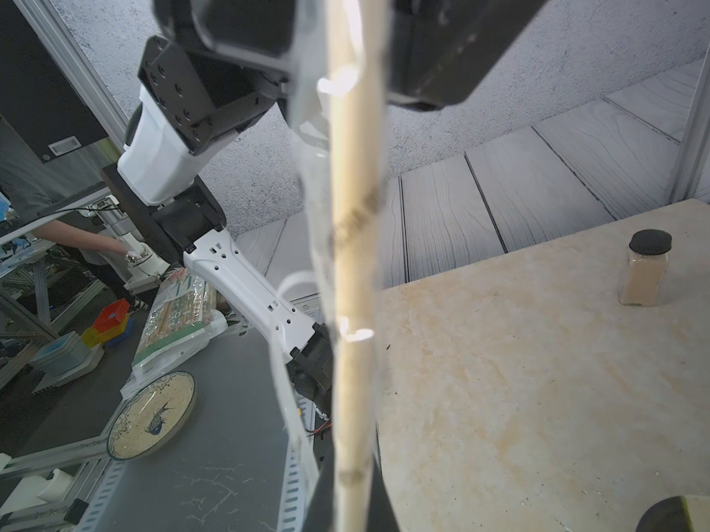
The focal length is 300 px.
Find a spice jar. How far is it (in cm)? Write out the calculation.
Position in the image: (648, 250)
Edge pixels: (636, 305), (654, 229)
Size in pixels = sqrt((654 - 636)^2 + (305 - 229)^2) = 78 px
True size: about 10.8 cm
Depth = focal length * true size / size in pixels = 300 * 10.8 / 78 = 41.5 cm
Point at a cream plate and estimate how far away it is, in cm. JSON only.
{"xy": [154, 414], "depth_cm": 59.3}
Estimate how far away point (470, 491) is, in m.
0.355
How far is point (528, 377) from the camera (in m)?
0.430
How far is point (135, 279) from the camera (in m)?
1.084
